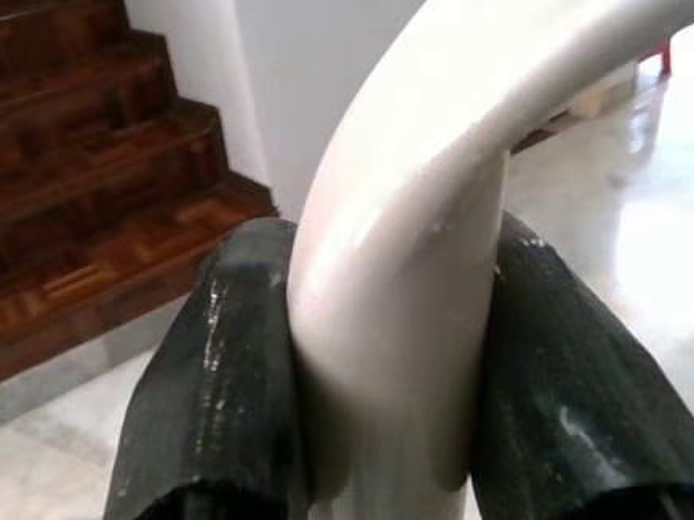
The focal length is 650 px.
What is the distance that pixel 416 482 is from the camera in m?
0.07

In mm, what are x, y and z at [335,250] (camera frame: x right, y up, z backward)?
(-1, 1, -60)

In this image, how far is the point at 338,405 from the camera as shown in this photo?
6.6 cm

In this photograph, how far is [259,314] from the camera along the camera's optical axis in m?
0.07

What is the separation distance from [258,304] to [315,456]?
0.02 metres

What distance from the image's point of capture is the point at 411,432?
0.07 meters

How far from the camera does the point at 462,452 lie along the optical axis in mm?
74

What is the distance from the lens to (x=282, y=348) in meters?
0.06

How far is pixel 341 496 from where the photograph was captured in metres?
0.07

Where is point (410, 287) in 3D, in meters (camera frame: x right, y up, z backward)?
(0.005, -0.002, -0.058)

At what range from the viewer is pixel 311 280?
62mm

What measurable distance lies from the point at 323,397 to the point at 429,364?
0.01 meters

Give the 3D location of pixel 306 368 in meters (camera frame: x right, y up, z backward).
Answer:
(-0.004, -0.011, -0.065)

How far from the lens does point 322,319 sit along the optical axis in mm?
62
